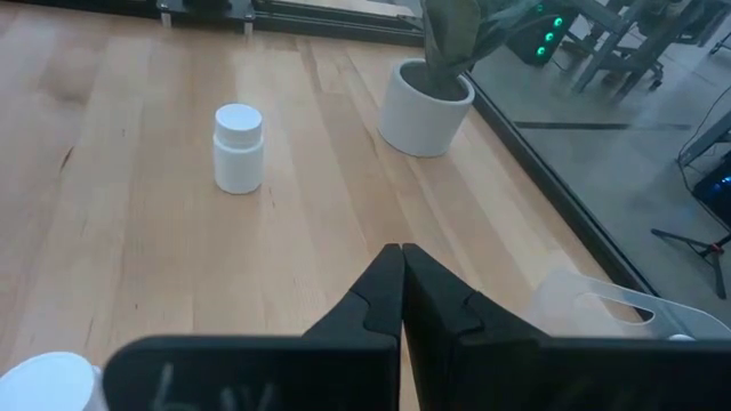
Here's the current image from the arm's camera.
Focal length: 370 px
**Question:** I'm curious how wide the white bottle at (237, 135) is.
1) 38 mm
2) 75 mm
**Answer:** 1

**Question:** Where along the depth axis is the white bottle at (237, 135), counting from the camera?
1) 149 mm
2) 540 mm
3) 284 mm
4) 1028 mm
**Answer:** 3

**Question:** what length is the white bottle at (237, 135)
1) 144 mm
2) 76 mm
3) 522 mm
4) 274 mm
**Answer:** 2

